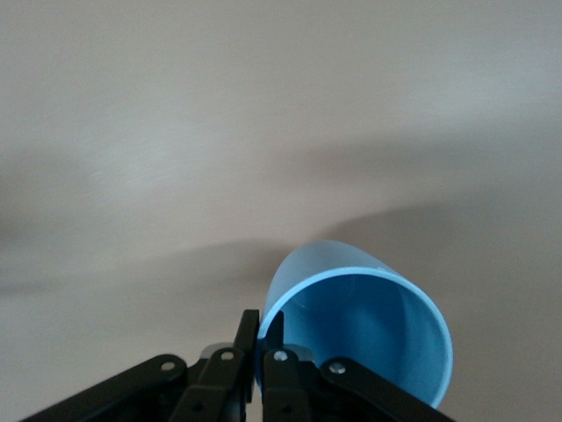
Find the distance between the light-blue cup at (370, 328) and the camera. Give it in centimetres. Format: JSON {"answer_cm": 20.8}
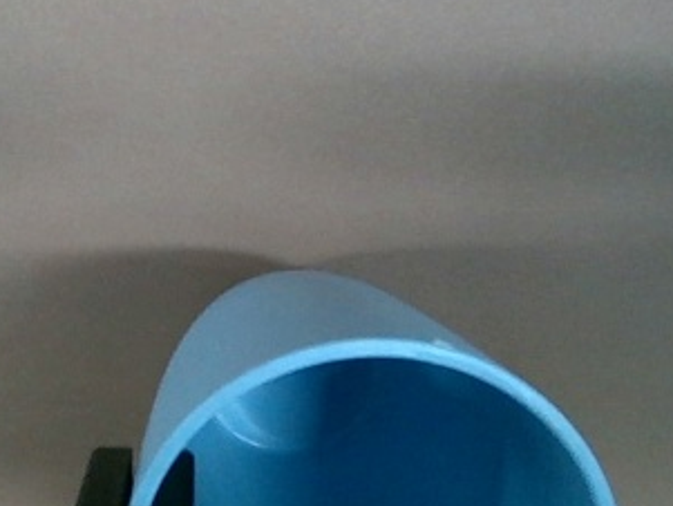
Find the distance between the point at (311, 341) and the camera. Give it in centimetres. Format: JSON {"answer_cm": 14.4}
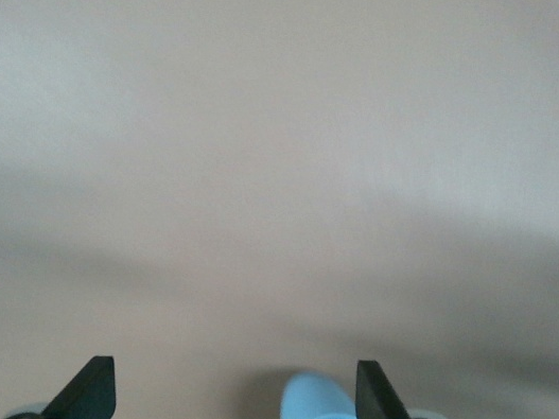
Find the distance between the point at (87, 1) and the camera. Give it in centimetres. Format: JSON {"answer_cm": 35.8}
